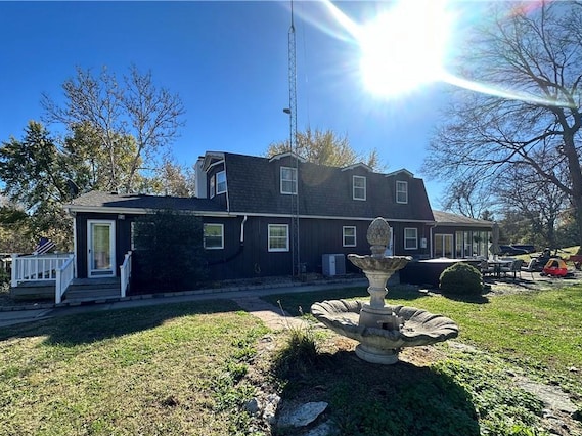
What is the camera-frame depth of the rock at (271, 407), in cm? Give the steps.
Edge pixels: (275, 393), (266, 424)
Actual size across the view ≈ 33.3 cm
Size in the image = √((275 − 266)² + (424 − 393)²) = 32 px
Focal length ≈ 290 px
Depth = focal length × actual size ÷ size in the image = 290 × 33.3 ÷ 32 = 301.8 cm
